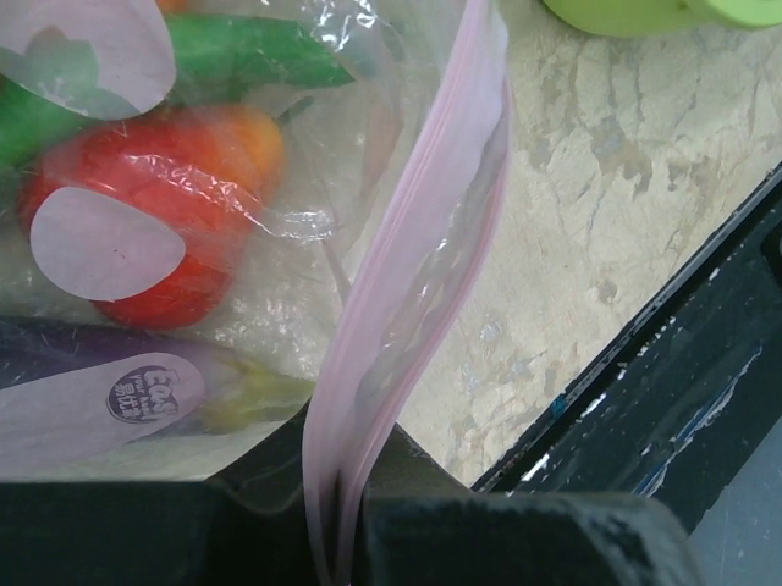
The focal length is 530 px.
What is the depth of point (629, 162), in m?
0.273
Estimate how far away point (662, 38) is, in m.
0.278
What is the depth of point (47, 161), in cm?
10.3
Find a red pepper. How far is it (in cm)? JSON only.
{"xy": [187, 164], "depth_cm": 12.1}
